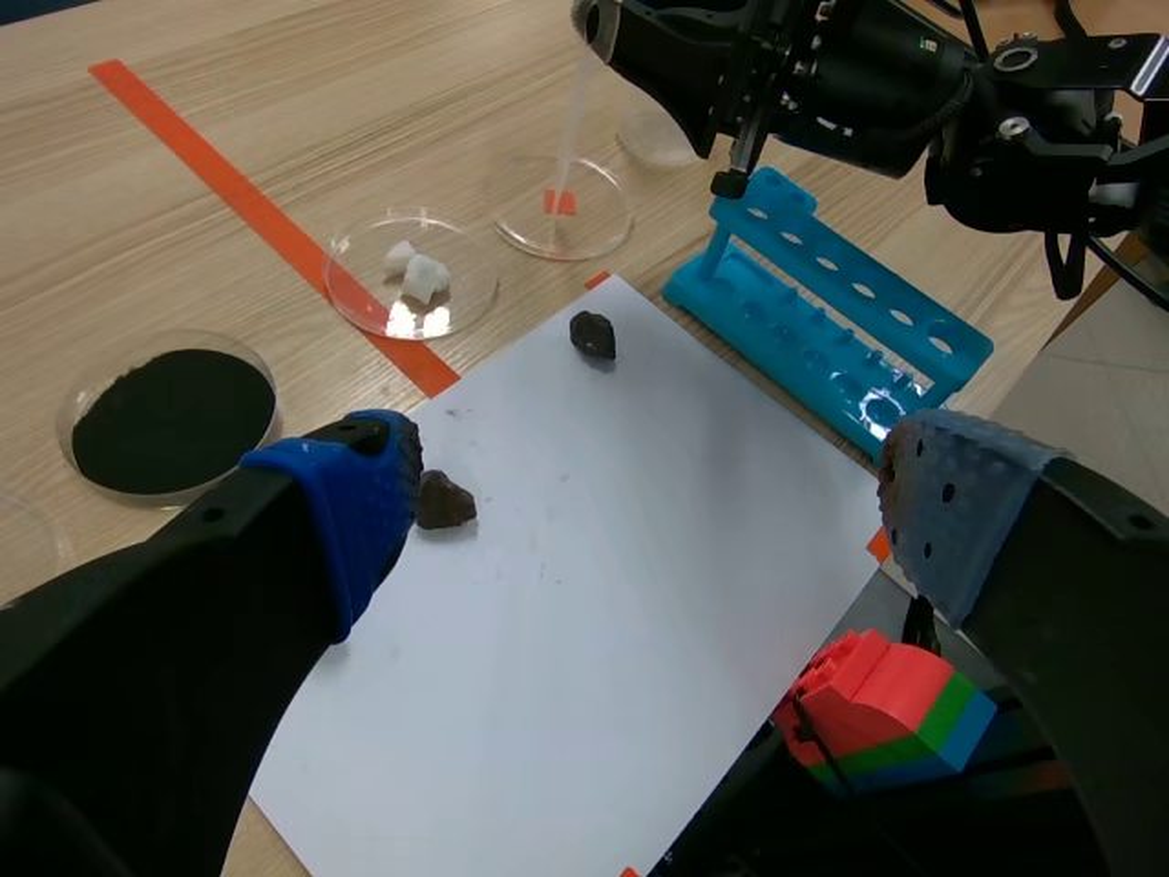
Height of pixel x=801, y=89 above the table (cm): 14.1
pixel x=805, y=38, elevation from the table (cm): 15.7
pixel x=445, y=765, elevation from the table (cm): 0.0
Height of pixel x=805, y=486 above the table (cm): 0.0
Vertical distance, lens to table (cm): 29.7
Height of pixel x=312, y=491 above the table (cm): 21.0
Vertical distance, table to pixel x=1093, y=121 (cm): 16.4
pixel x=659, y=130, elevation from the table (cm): 1.9
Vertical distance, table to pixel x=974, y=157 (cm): 13.9
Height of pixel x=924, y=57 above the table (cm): 16.3
